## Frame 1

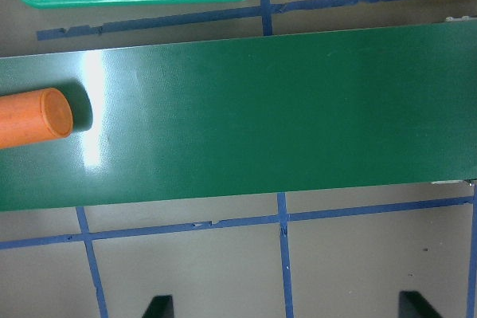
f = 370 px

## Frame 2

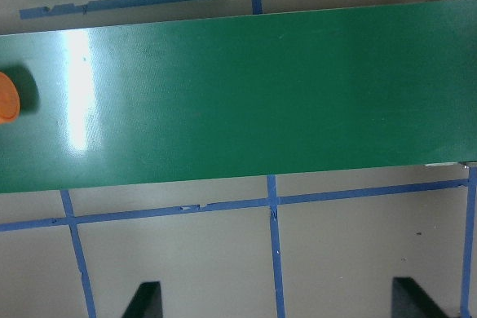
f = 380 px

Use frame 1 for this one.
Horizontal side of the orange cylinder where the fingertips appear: right
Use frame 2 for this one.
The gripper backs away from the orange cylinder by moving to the right.
